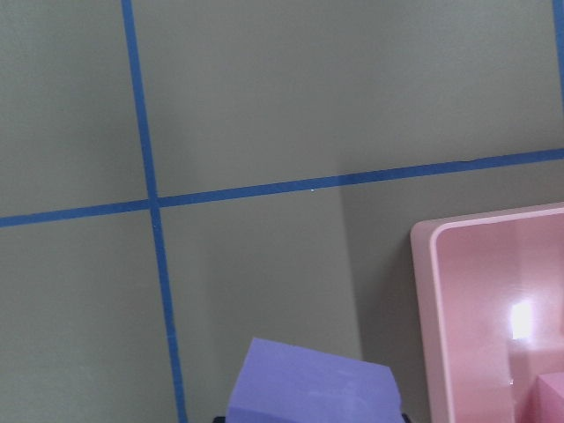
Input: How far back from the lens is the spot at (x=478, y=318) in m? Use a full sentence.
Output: Looking through the camera, the spot at (x=478, y=318) is about 0.396 meters away.
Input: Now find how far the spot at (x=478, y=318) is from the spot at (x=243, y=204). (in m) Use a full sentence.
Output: The real-world distance between the spot at (x=243, y=204) and the spot at (x=478, y=318) is approximately 0.254 meters.
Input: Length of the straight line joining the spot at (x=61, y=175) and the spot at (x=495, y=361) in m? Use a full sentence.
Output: The actual distance between the spot at (x=61, y=175) and the spot at (x=495, y=361) is close to 0.472 meters.
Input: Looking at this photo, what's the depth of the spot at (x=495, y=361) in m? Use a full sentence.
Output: The spot at (x=495, y=361) sits 0.398 meters from the camera.
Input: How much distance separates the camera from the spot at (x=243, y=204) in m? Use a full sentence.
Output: The range from the camera to the spot at (x=243, y=204) is 0.407 meters.
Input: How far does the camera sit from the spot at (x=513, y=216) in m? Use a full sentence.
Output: The distance from the camera to the spot at (x=513, y=216) is 0.287 meters.
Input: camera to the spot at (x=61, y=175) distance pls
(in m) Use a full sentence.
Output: The spot at (x=61, y=175) is at a depth of 0.418 meters.
